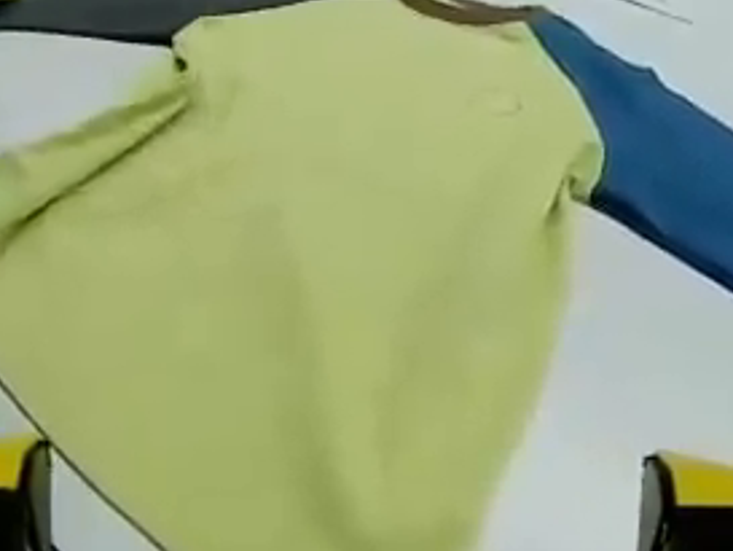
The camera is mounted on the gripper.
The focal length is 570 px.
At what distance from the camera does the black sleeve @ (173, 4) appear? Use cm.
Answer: 43.5cm.
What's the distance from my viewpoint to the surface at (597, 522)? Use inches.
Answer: 6.6in.
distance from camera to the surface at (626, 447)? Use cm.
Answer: 18.4cm.
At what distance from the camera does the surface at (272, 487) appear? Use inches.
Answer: 7.1in.
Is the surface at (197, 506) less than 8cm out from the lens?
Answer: Nope.
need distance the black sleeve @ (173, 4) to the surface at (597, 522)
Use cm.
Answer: 48.4cm.
